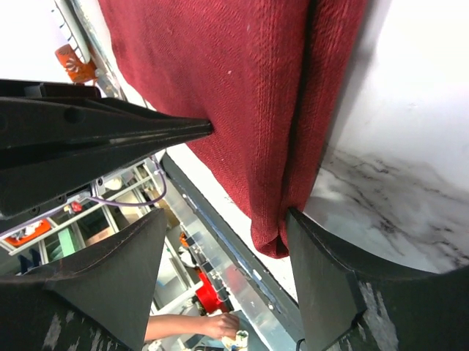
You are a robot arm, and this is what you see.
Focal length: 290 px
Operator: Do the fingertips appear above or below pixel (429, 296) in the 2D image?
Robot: above
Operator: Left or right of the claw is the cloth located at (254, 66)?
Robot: right
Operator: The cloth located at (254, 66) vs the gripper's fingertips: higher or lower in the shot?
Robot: higher
